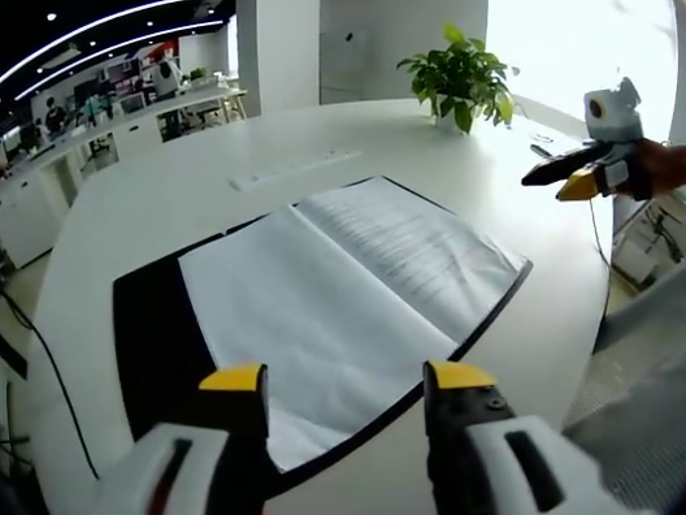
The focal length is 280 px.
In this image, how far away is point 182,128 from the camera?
3.384 metres

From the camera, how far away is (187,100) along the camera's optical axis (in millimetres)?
1858

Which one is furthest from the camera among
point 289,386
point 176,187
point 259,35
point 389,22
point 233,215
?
point 389,22

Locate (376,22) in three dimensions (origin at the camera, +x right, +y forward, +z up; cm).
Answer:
(37.0, 221.3, 261.1)

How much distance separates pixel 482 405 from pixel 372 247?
10.35 inches

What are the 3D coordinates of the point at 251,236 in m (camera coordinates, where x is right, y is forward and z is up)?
(-0.122, 0.351, 0.028)

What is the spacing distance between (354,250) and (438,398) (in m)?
0.251

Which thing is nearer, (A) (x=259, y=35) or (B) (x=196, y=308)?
(B) (x=196, y=308)

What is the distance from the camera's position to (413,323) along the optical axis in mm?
247

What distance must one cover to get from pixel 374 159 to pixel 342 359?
46.5cm

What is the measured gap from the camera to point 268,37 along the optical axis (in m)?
1.949

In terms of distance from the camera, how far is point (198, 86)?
330.8cm

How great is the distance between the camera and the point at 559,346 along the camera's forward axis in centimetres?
21.6

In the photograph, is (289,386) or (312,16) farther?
(312,16)

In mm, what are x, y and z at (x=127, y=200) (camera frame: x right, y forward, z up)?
(-470, 452, 114)

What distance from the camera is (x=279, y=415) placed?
18.5 cm

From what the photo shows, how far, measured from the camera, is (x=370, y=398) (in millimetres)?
197

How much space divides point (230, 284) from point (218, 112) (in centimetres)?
398.8

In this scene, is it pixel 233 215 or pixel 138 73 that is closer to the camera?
pixel 233 215

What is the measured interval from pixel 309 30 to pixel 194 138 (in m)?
2.410

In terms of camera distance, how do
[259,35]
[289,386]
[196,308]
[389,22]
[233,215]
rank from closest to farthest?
[289,386], [196,308], [233,215], [259,35], [389,22]

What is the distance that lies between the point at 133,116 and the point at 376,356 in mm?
2742

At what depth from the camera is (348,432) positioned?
17.6 centimetres
